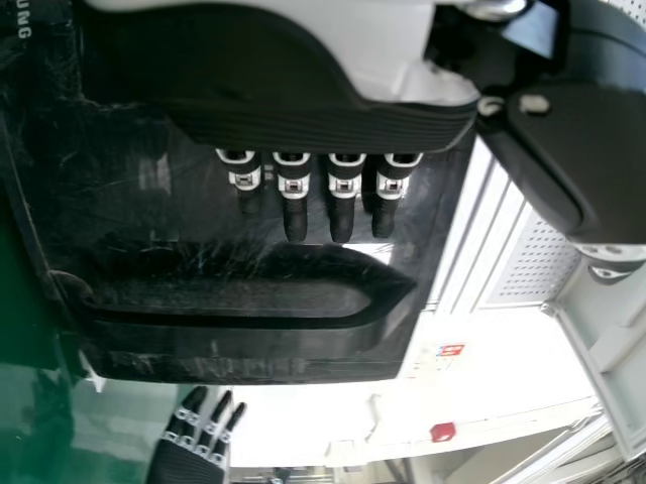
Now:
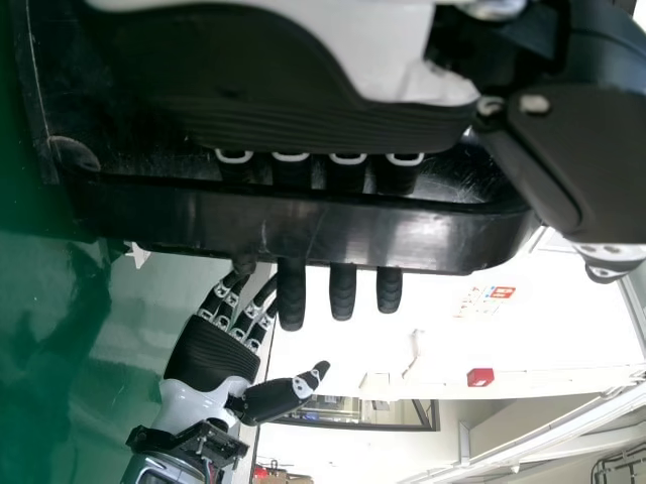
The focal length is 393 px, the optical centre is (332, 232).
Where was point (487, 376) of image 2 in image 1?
[449, 430]
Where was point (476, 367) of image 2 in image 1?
[438, 423]
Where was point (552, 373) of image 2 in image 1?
[514, 417]
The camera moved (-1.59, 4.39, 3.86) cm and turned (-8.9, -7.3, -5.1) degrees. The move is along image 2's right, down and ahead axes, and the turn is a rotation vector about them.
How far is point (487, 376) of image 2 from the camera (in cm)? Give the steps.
In image 1: (449, 430)
Lens distortion: too large to triangulate
Depth by eye ≈ 116.3 cm
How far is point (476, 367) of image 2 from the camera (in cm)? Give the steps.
In image 1: (438, 423)
Lens distortion: too large to triangulate
Depth by eye ≈ 117.5 cm
